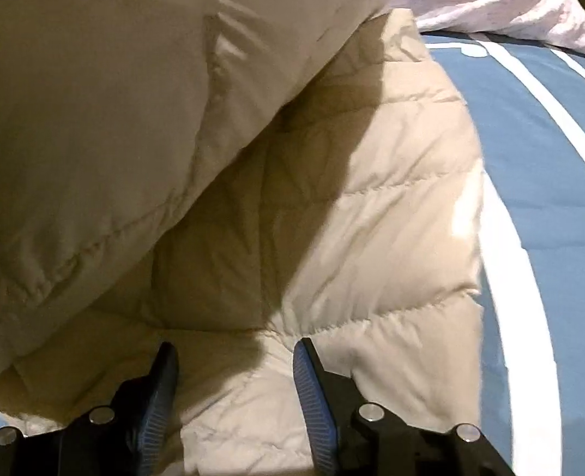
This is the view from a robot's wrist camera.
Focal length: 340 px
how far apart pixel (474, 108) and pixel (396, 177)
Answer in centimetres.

18.2

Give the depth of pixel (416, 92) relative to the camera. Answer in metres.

0.123

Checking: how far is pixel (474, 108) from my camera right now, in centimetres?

23.1

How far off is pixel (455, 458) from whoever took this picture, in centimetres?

5.8

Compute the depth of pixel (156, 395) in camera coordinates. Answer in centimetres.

7.7

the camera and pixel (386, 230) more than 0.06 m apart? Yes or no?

yes

